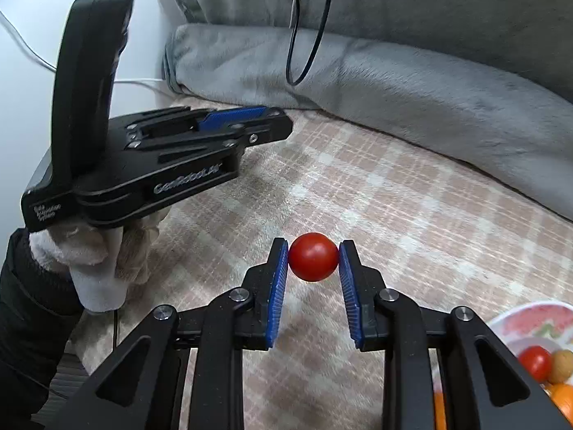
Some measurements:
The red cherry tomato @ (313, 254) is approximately 1.0 inches in width.
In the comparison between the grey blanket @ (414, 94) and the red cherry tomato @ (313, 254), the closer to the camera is the red cherry tomato.
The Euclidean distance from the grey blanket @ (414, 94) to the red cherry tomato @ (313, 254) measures 5.5 inches.
